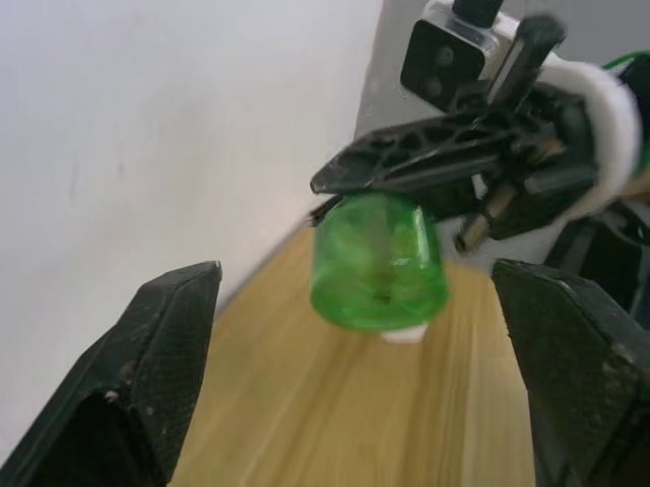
The bottle seen at (379, 266) has a depth from the camera of 11.6 centimeters.
Along the camera's viewing axis, the point at (481, 341) is 40.9 centimeters out.
The distance between the lens and the point at (155, 394) is 6.4 centimeters.
